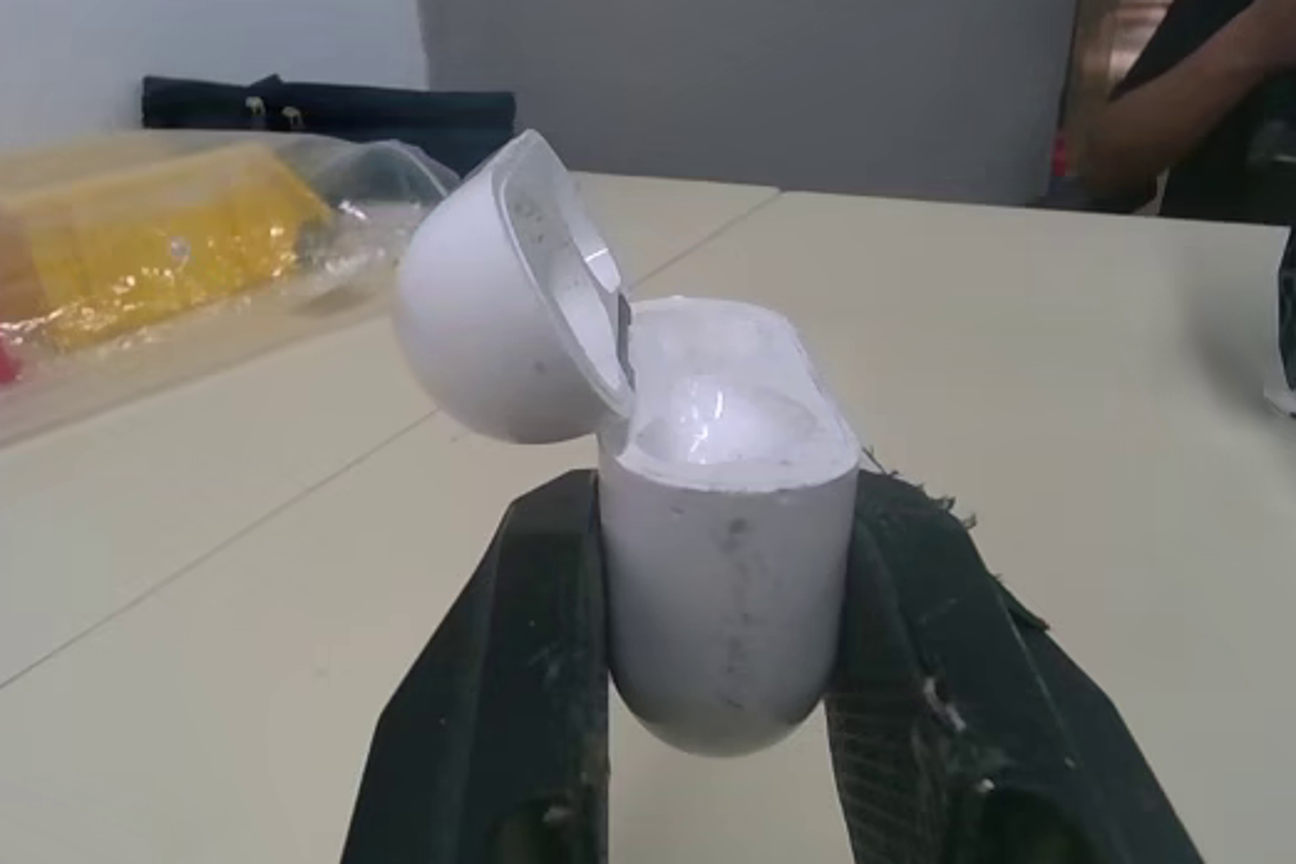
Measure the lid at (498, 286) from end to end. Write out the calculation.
Real size ≈ 2.2 cm
Edge pixels: (453, 194), (575, 439)
Size in pixels = √((575 - 453)² + (439 - 194)²) = 274 px
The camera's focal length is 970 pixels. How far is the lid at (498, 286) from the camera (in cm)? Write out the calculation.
Distance = focal length × real size / size in pixels = 970 × 2.2 / 274 = 7.8 cm
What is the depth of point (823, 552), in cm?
7.5
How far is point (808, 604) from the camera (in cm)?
7.6
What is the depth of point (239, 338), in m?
0.451
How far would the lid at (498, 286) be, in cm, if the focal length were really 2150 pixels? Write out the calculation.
Distance = focal length × real size / size in pixels = 2150 × 2.2 / 274 = 17.3 cm
